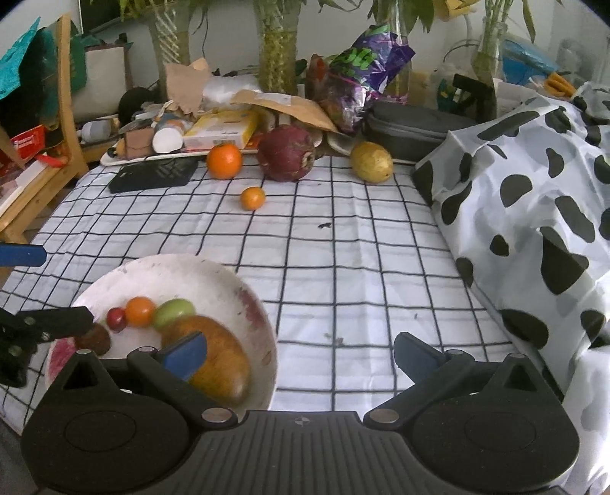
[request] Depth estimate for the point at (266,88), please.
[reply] 47.4 centimetres
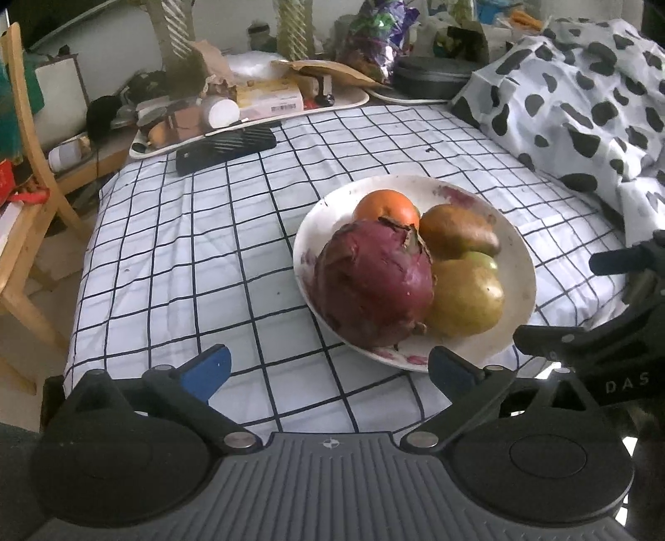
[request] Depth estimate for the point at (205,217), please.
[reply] 31.5 centimetres
